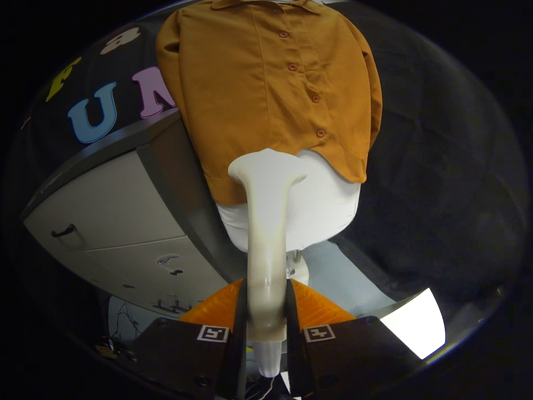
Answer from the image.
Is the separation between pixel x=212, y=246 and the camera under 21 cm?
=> no
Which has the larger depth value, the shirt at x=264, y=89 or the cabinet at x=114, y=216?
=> the shirt
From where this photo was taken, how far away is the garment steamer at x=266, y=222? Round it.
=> 14 cm
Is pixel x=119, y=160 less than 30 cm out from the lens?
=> yes
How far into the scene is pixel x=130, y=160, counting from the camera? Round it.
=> 17 cm
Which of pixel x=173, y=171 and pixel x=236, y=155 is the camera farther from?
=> pixel x=236, y=155
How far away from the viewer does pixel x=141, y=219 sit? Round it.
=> 24 cm
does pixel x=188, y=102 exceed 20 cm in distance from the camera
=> yes
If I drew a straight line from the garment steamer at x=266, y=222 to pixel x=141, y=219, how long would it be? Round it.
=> 22 cm
